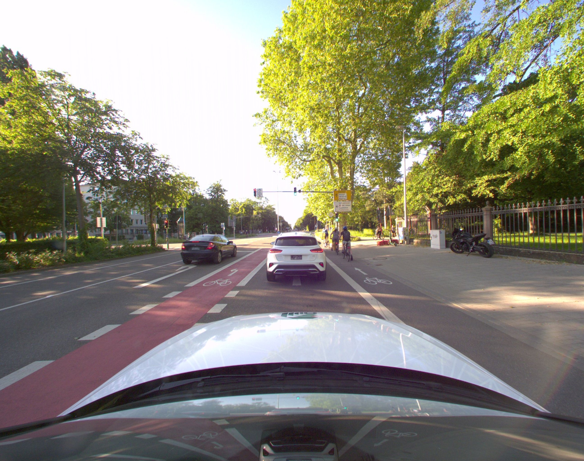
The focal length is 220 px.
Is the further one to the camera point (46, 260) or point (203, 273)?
point (46, 260)

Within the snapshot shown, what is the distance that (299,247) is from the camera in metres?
6.23

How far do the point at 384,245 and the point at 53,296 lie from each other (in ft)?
54.9

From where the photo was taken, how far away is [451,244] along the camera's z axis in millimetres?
10143

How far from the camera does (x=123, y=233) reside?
6682cm

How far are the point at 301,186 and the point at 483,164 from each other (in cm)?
2632

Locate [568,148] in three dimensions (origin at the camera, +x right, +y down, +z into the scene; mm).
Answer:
(8375, -2459, 6727)

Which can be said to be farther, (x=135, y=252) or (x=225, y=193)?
(x=225, y=193)

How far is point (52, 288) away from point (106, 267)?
4.77 meters

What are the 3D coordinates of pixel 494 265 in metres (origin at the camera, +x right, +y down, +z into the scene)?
(6.57, 1.18, 7.25)

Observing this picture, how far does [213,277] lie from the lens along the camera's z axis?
24.2 ft

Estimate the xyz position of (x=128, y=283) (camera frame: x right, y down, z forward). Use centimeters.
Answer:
(-504, 162, 659)

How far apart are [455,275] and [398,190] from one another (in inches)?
512

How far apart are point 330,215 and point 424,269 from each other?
15.0m

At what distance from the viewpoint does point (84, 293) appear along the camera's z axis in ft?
18.7

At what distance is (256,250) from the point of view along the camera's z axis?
16898 mm

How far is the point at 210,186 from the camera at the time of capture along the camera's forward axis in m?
62.2

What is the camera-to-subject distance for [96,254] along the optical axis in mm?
14275

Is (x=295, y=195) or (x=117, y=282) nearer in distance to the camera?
(x=117, y=282)

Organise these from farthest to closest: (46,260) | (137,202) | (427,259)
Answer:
1. (137,202)
2. (46,260)
3. (427,259)

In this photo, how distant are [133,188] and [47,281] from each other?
13489 mm

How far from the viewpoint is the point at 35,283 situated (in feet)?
24.3

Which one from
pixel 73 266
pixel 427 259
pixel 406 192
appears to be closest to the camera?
pixel 427 259
